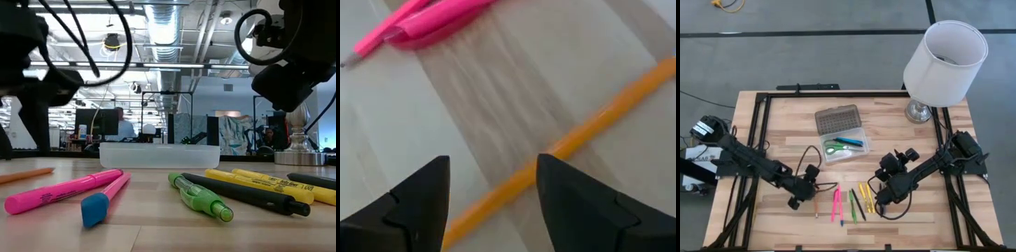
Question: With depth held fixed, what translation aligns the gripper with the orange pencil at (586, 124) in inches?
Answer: right 1.6; up 0.4

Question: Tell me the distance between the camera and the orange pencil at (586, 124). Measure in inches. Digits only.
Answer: 5.0

